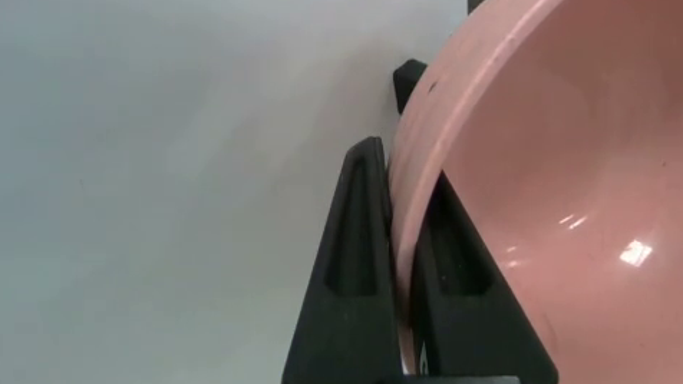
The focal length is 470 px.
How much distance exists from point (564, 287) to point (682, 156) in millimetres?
59

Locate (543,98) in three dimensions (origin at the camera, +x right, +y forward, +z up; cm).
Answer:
(6.3, 14.3, 2.9)

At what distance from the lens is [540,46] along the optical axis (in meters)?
0.131

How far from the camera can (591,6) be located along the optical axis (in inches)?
4.85

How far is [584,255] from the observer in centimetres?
16.3

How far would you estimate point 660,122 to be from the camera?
0.149 m

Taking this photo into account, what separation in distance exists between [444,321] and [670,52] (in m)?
0.120

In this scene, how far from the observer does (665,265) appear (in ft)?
0.520

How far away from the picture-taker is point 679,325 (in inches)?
6.05

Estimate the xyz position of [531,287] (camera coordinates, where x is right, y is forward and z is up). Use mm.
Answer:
(67, 161, -33)

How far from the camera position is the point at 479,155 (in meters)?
0.144

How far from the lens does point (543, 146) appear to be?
0.497ft

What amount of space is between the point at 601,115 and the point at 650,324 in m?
0.074

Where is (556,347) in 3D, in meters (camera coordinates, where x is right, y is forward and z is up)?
(0.072, 0.155, -0.052)

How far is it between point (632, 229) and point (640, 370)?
47mm

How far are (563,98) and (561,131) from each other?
0.012 m

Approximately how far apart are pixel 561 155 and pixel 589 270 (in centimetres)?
4.3

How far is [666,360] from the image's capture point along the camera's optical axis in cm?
15.1
